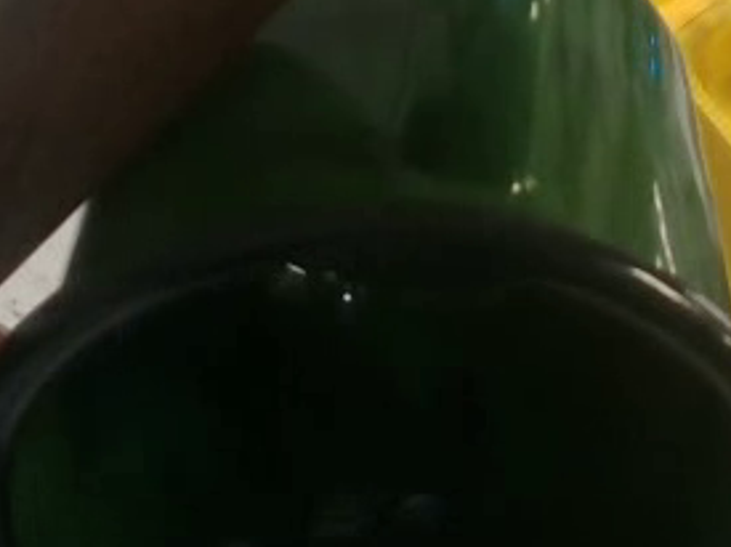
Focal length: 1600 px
(1) From where the camera stands, is the spot at <716, 1> or the green mug seen at <524, 157> closer?
Options: the green mug seen at <524, 157> | the spot at <716, 1>
Solution: the green mug seen at <524, 157>
(2) Work out how far the spot at <97, 306> is from the green mug seen at <524, 157>.
Options: 1.3 cm | 8.0 cm | 2.3 cm | 4.3 cm
Solution: 4.3 cm
(3) What distance is there between the spot at <716, 1> and the spot at <564, 237>?
Options: 75.3 cm | 35.4 cm
Solution: 75.3 cm
(4) For this image, determine the depth of the spot at <564, 237>.
Options: 15.1 cm | 38.1 cm | 24.0 cm
Solution: 15.1 cm
(5) Under 8 cm from the camera, the spot at <461, 30>?
Options: No | Yes
Solution: No
